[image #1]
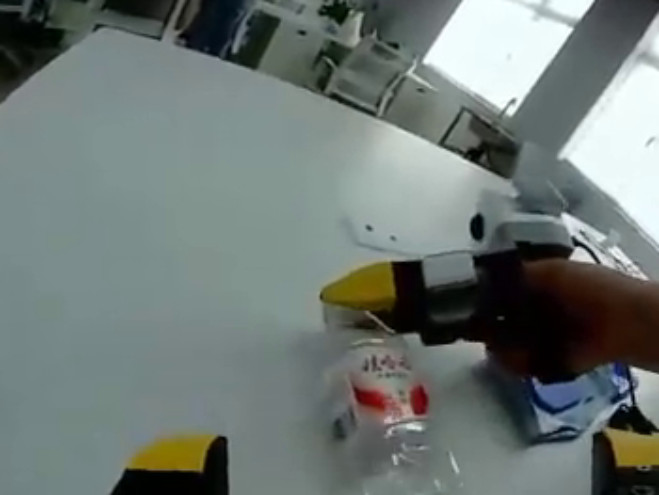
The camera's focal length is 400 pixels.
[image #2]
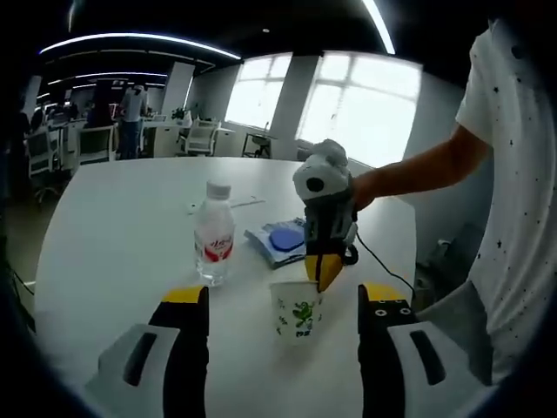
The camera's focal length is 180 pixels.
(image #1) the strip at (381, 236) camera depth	0.477 m.
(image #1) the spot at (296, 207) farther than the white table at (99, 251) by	0.181 m.
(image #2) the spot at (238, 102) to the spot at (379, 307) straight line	4.729 m.
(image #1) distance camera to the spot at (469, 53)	3.679 m.
